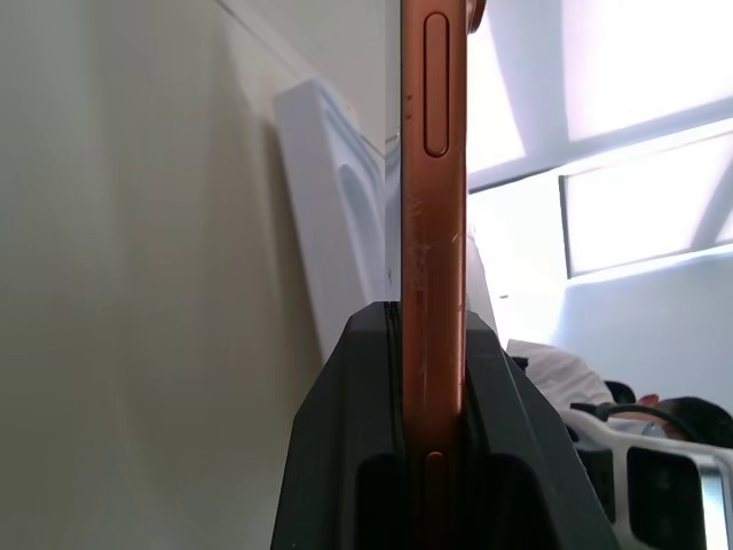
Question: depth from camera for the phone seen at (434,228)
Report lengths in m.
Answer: Approximately 0.064 meters

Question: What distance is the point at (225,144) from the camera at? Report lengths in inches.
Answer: Approximately 7.2 inches

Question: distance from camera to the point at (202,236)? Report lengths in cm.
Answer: Approximately 15.9 centimeters

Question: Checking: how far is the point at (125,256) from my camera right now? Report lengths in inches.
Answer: Approximately 5.0 inches

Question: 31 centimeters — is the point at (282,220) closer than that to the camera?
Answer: Yep

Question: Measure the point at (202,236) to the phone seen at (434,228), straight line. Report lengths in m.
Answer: Approximately 0.116 meters

